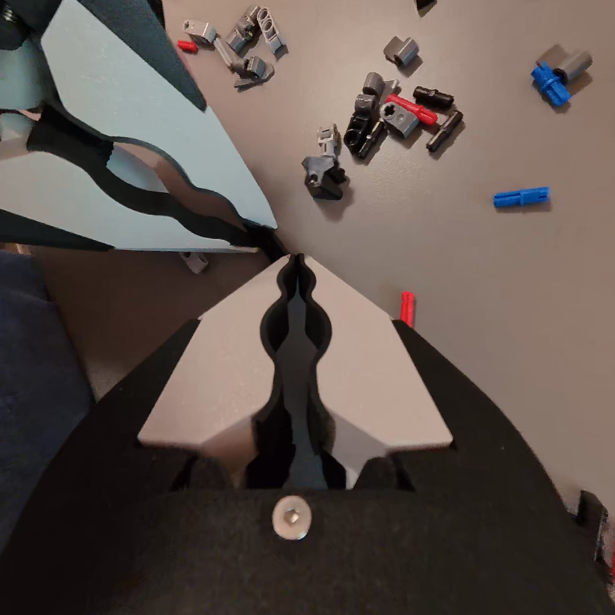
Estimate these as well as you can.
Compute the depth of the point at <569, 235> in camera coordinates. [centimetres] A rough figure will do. 11 centimetres
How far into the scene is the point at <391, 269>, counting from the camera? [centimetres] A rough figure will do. 14 centimetres
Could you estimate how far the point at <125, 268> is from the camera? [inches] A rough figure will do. 8 inches
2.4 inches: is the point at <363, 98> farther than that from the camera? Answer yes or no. yes
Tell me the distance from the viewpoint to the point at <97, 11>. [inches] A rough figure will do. 3 inches
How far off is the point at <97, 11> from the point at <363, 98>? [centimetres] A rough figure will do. 10 centimetres
